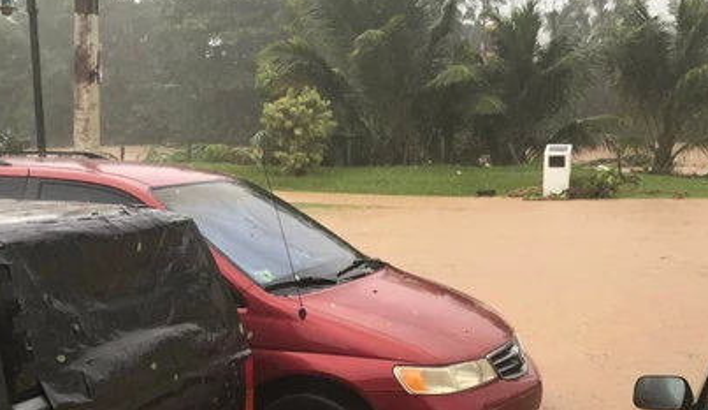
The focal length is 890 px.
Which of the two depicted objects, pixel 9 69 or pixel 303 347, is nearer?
pixel 303 347

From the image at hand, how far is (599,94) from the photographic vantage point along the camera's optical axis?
41710mm

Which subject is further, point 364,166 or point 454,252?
point 364,166

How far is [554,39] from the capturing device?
2581 centimetres

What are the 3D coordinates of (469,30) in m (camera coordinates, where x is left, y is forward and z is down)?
(-8.23, 62.64, -12.33)

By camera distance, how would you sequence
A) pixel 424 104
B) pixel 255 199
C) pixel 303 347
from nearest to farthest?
pixel 303 347 < pixel 255 199 < pixel 424 104

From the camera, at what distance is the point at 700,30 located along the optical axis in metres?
23.9

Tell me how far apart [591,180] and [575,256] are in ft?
26.7

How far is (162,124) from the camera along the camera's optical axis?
6055 centimetres

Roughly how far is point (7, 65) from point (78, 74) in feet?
181

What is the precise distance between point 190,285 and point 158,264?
0.20m

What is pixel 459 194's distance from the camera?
20.9 m

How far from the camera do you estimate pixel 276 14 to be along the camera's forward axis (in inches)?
2014

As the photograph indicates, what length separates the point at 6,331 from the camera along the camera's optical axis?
282cm

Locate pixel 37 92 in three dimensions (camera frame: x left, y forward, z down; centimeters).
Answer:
(464, 1365, -166)

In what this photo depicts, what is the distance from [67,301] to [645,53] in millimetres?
23255

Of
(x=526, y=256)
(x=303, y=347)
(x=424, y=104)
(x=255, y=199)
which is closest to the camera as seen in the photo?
(x=303, y=347)

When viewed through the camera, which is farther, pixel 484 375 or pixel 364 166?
pixel 364 166

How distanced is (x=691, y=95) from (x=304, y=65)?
435 inches

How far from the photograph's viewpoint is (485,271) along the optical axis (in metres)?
10.8

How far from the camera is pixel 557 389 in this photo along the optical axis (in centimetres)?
628

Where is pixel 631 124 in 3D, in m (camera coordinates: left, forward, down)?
(-8.14, 25.52, -2.38)

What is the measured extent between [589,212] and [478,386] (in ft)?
41.7
